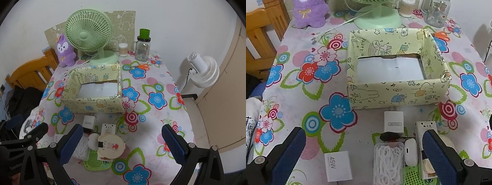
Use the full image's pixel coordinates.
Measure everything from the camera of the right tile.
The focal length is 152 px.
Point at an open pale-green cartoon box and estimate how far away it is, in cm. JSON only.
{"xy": [399, 93], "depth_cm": 27.2}
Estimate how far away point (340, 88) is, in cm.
36.4
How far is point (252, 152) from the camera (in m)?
0.406
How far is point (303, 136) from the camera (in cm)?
10.7
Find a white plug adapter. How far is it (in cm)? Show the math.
Location: (394, 122)
Edges: (383, 121), (403, 122)
Size in the image = sqrt((403 - 383)^2 + (122 - 121)^2) = 20 px
Actual size: about 4.1 cm
Depth = focal length * actual size / size in the image = 152 * 4.1 / 20 = 31.2 cm
